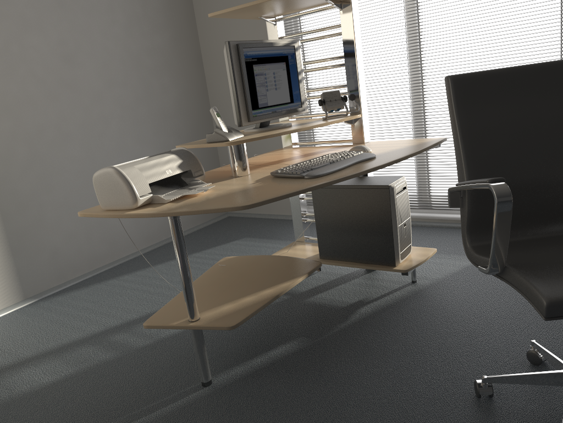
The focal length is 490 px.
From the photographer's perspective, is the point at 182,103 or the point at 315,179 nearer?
the point at 315,179

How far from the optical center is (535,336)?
1.93 meters

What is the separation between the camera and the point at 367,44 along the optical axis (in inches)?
134

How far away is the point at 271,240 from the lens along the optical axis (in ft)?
11.8

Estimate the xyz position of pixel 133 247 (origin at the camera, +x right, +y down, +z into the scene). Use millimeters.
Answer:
(-1118, 273, 3694)

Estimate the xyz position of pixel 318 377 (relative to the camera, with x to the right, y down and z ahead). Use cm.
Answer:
(14, 63, 187)

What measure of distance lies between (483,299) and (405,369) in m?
0.68

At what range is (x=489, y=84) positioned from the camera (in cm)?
156

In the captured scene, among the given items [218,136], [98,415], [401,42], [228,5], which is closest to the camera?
[98,415]

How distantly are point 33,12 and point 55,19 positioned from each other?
5.6 inches

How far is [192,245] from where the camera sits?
3.76 metres

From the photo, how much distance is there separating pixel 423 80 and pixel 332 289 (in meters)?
1.68

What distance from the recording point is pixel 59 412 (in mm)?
1874

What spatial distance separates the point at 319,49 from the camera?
3.76m

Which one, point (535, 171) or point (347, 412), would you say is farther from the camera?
point (347, 412)

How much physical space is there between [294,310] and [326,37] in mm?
1446

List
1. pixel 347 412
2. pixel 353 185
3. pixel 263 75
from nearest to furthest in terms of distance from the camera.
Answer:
pixel 347 412, pixel 263 75, pixel 353 185

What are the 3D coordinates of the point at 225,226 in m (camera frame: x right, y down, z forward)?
(-0.48, 0.13, 4.18)

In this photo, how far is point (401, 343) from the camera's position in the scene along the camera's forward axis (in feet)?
6.60

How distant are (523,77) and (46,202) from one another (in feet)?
9.17

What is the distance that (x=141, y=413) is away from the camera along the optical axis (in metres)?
1.80

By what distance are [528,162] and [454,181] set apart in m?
1.84

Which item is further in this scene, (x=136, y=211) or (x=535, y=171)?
(x=136, y=211)
